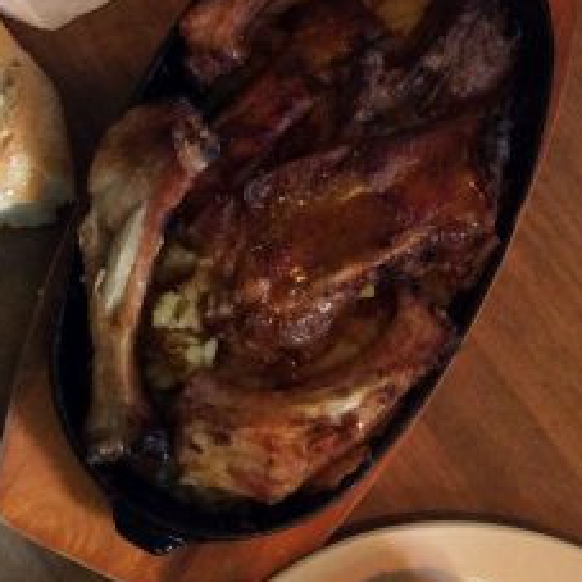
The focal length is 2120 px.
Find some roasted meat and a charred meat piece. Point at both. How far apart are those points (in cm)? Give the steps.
Roasted meat: at (298, 208), depth ≈ 71.6 cm
Charred meat piece: at (132, 255), depth ≈ 70.8 cm
Difference across the image ≈ 5.8 cm
Depth difference = 71.6 - 70.8 = 0.8 cm
Distance = √(difference across the image² + depth difference²) = √(5.8² + 0.8²) = 5.9 cm
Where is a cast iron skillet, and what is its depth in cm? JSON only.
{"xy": [170, 75], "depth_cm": 74.1}
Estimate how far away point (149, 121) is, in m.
0.720
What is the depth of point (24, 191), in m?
0.736
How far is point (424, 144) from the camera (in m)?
0.720
